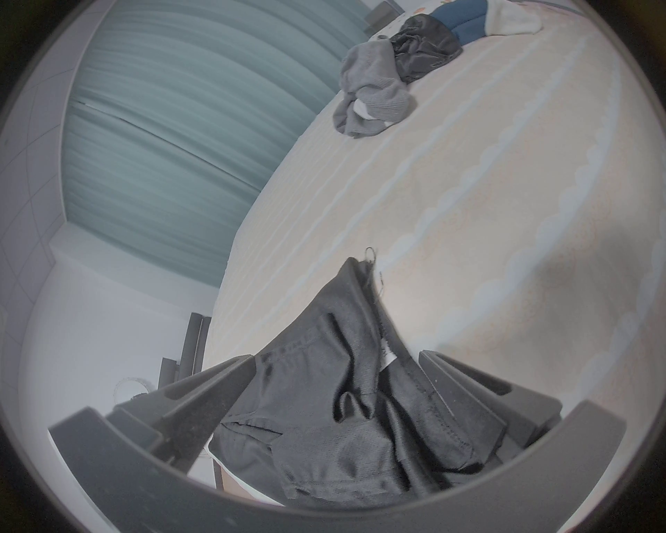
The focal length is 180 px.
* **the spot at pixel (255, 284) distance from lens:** 16.7 inches.
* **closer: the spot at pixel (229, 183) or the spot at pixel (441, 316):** The spot at pixel (441, 316).
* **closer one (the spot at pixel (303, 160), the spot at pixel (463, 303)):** The spot at pixel (463, 303).
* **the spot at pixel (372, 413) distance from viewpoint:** 3.8 inches.
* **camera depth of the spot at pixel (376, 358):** 4.6 inches.
